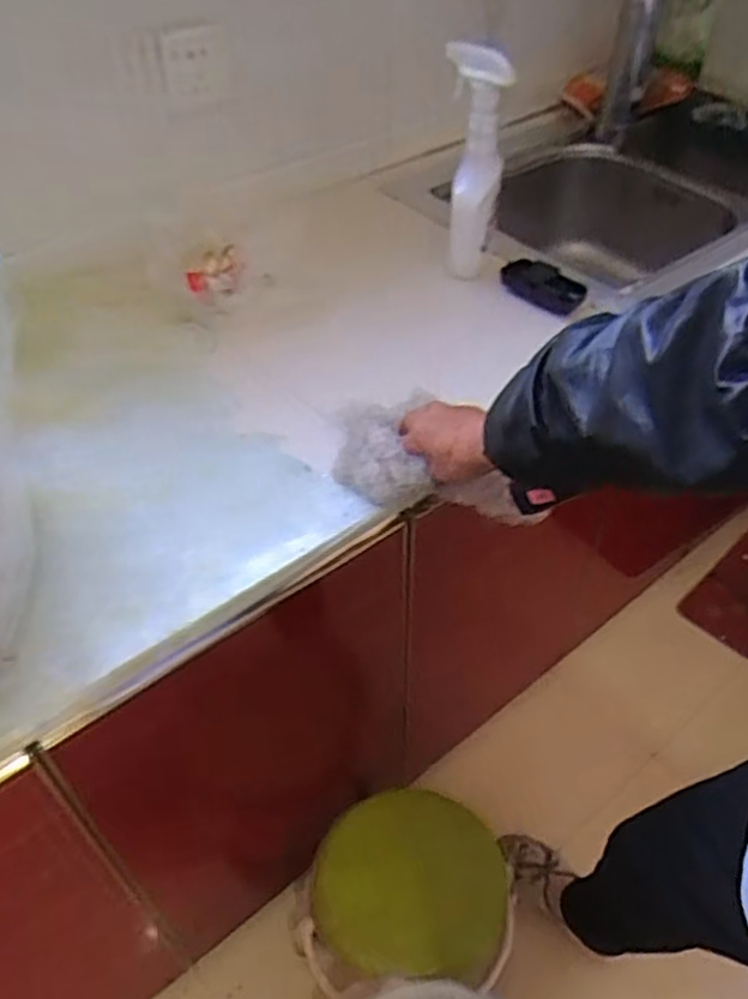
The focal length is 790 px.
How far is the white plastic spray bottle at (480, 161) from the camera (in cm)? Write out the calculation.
Endpoints: (468, 41), (471, 277)
Physical size ~ 29.0 cm
Size in the image = sqrt((471 - 468)**2 + (277 - 41)**2) = 236 px
Depth = focal length * physical size / size in the image = 790 * 29.0 / 236 = 97.1 cm
